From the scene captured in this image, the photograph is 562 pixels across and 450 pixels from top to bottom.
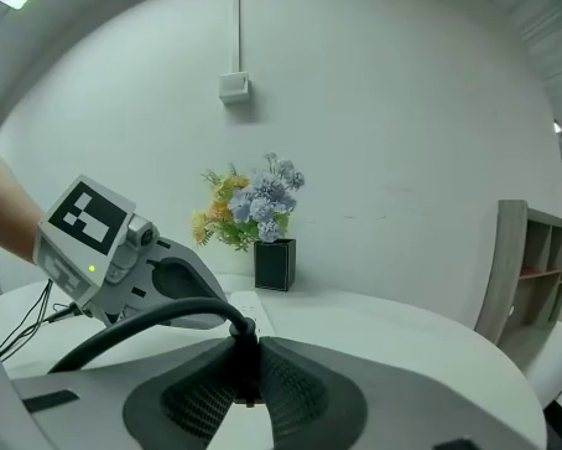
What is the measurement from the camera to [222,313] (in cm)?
8.9

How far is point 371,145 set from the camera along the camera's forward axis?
1.825 feet

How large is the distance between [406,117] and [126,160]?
99.8 centimetres

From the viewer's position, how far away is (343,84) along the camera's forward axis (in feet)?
1.781

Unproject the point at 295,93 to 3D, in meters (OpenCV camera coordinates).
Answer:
(0.056, -0.416, 0.543)

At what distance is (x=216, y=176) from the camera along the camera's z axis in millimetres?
412

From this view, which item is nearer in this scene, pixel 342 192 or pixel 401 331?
pixel 401 331

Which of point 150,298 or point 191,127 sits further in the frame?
point 191,127

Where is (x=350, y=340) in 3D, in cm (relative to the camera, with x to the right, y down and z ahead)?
(12.0, 18.3, 27.0)

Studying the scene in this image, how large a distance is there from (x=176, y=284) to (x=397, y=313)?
0.425m

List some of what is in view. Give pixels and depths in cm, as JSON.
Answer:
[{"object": "black plug", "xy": [245, 361], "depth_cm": 9.3}, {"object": "dark vase", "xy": [274, 264], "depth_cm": 45.0}]

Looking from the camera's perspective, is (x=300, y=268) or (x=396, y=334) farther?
(x=300, y=268)

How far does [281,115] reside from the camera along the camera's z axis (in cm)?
54.7

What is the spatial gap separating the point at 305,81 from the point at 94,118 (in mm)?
873

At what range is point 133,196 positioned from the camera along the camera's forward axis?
1.804 ft

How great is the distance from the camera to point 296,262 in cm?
57.4

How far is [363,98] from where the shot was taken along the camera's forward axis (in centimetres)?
54.6

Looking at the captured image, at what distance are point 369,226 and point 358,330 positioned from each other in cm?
35.3
